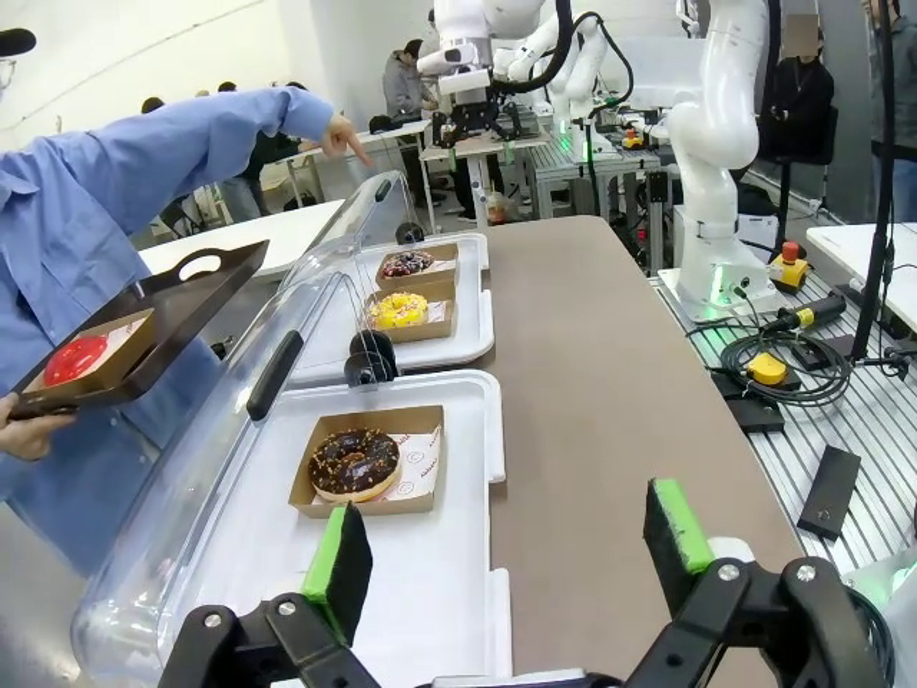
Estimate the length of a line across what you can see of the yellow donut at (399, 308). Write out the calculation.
True span: about 8.7 cm
Opposite edges: (370, 314), (428, 306)
Span in pixels = sqrt((428 - 370)^2 + (314 - 306)^2) = 59 px
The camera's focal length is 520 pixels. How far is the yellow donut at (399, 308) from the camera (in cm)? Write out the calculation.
Distance from the camera = focal length * true span / span in pixels = 520 * 8.7 / 59 = 76.7 cm
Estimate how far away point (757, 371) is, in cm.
72.3
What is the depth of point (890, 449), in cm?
55.6
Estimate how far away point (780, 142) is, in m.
2.31
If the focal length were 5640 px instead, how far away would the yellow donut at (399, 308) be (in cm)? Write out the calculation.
Distance from the camera = focal length * true span / span in pixels = 5640 * 8.7 / 59 = 831.7 cm
